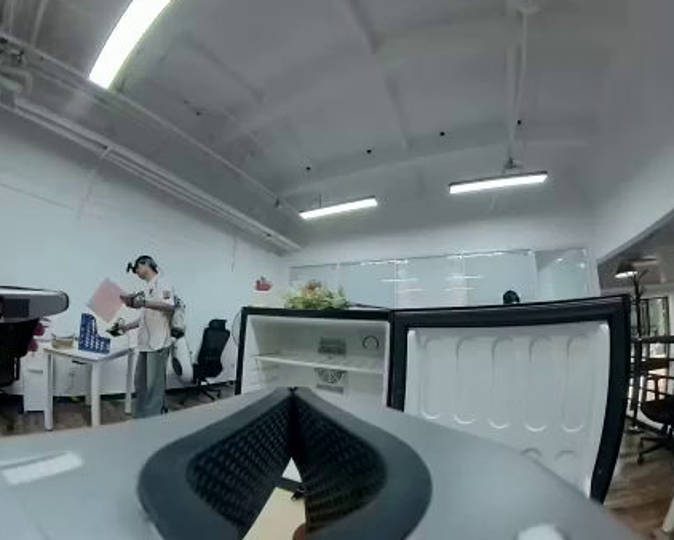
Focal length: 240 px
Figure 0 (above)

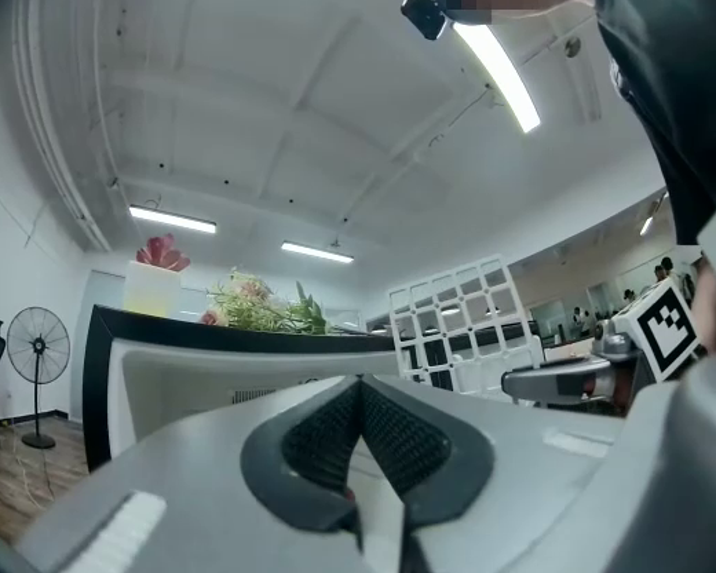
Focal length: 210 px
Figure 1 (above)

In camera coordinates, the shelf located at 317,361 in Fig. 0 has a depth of 0.63 metres.
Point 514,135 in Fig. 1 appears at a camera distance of 2.06 metres.
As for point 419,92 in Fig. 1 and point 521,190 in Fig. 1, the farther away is point 521,190 in Fig. 1.
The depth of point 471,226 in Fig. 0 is 4.33 metres.
